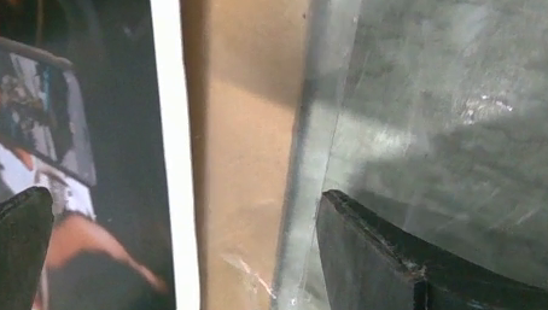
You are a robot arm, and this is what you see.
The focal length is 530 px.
- At what distance from the camera does the backing board at (x=244, y=27) appear?
A) 158 millimeters
B) 26 millimeters
C) 86 millimeters
D) 47 millimeters
- A)
- At what distance from the camera does the point at (x=402, y=245) appear?
A) 101 millimeters
B) 157 millimeters
- A)
- At what distance from the camera does the point at (x=531, y=215) appear?
A) 298 millimeters
B) 195 millimeters
C) 127 millimeters
D) 456 millimeters
- C)
- At what distance from the camera does the point at (x=456, y=174) appear?
A) 135 millimeters
B) 259 millimeters
C) 70 millimeters
- A)
- At what distance from the camera does the point at (x=505, y=261) appear?
A) 136 millimeters
B) 220 millimeters
C) 84 millimeters
- A)
- At what distance from the camera does the point at (x=164, y=123) appear?
A) 123 millimeters
B) 196 millimeters
- B)
- Which is nearer to us in this shot, the point at (x=144, y=205) or the point at (x=237, y=135)?
A) the point at (x=237, y=135)
B) the point at (x=144, y=205)
- A)
- How much is the distance from the backing board at (x=244, y=27) to the point at (x=531, y=215)?
A) 37 millimeters
B) 90 millimeters
C) 57 millimeters
- B)
